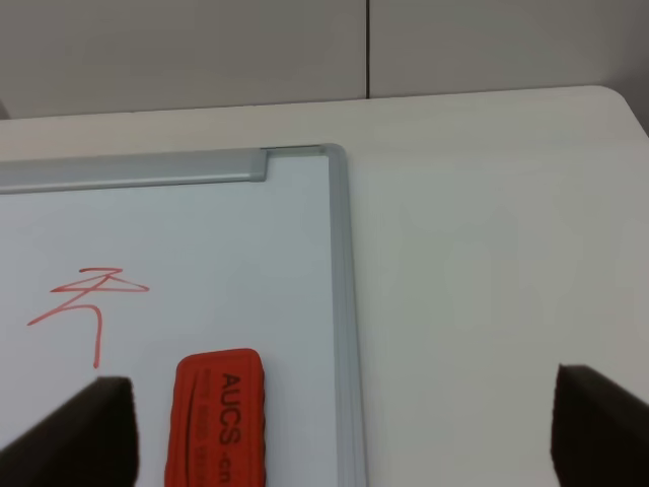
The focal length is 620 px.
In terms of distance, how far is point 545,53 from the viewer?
643 millimetres

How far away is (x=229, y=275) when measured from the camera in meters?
0.493

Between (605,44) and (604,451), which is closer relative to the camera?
(604,451)

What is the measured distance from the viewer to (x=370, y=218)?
53.5 centimetres

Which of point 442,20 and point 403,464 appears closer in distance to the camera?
point 403,464

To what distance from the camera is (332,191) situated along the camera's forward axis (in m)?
0.556

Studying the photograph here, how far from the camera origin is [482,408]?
404 millimetres

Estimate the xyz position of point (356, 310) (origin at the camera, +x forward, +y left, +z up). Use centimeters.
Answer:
(46.5, -2.2, -5.0)

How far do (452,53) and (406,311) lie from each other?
312 millimetres

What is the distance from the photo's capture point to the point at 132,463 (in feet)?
0.386

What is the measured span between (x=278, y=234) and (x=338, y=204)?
0.062 meters

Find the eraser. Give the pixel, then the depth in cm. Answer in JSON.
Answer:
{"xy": [218, 416], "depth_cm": 38.9}

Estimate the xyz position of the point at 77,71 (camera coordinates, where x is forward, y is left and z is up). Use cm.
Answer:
(64.1, 25.6, 17.8)

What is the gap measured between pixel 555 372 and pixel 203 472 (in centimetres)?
23.8

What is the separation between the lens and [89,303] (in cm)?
48.0

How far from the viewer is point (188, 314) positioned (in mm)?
468

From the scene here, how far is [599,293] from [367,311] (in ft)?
0.569

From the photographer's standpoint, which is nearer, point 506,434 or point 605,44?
point 506,434
